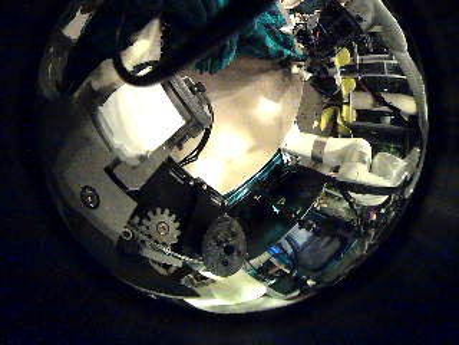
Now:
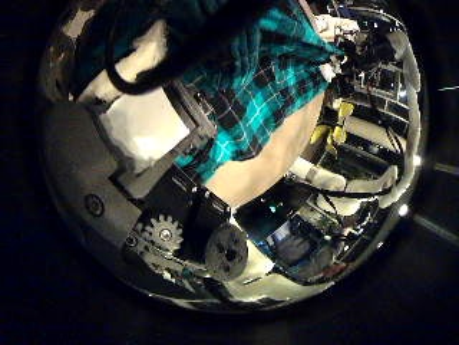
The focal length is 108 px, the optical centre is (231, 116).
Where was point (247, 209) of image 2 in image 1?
[240, 211]
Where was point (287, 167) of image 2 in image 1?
[275, 140]
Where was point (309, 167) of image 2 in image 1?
[312, 139]
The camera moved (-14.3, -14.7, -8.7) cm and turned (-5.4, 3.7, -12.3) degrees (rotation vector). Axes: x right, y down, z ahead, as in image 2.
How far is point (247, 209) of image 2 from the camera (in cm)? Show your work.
In image 1: (240, 211)
Lens distortion: too large to triangulate
Estimated depth: about 44.2 cm
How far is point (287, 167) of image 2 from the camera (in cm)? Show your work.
In image 1: (275, 140)
Lens distortion: too large to triangulate
Estimated depth: about 39.3 cm
